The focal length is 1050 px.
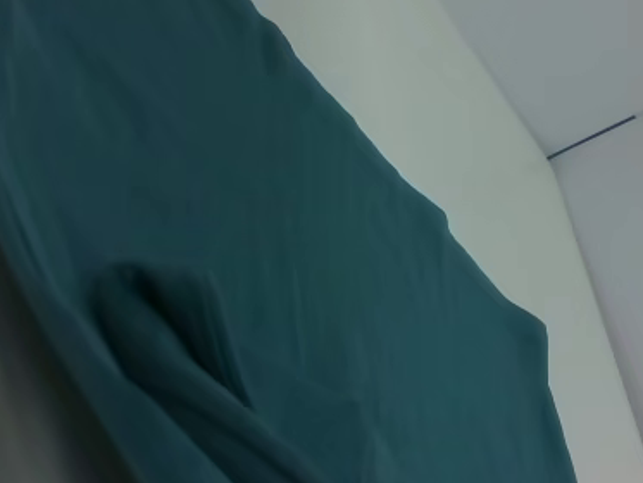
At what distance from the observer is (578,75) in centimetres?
115.2

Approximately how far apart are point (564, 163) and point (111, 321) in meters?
1.00

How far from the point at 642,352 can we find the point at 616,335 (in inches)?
1.35

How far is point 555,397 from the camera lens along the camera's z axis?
78.3cm

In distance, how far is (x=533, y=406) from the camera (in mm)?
702

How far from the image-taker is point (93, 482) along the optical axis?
281mm

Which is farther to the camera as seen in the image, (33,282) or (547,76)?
(547,76)

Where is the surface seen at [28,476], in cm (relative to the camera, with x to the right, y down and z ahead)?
(-7.3, 5.9, 26.0)

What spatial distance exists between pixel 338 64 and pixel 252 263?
262 mm

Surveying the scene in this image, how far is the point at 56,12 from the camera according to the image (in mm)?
368

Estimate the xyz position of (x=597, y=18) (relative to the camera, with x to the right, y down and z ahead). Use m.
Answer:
(0.283, -0.230, 1.098)

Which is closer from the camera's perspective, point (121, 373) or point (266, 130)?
point (121, 373)

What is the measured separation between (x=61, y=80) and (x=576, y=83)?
2.932ft

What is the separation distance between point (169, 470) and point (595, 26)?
933 millimetres

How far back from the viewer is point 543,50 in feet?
3.68

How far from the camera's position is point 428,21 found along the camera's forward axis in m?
0.97

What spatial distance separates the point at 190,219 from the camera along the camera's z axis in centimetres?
39.2

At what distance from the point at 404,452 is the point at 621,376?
2.092 ft

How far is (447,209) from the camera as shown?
739mm

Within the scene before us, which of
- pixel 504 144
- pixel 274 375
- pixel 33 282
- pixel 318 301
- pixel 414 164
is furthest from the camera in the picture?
pixel 504 144

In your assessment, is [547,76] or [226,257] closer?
[226,257]

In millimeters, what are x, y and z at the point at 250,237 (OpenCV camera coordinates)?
(-29, -2, 434)

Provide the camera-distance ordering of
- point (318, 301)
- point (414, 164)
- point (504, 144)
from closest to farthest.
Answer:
point (318, 301) → point (414, 164) → point (504, 144)
